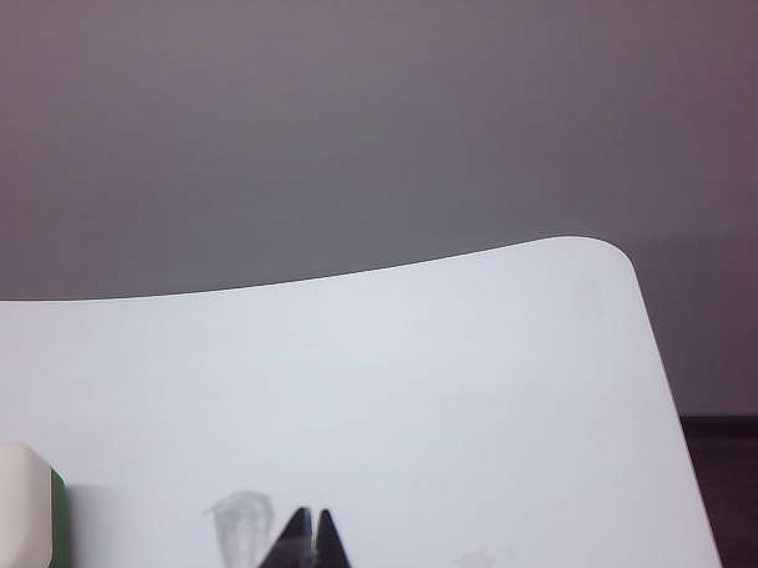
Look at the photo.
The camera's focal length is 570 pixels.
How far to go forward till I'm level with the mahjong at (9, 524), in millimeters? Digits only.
125
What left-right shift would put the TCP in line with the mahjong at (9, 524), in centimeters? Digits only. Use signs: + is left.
18.0
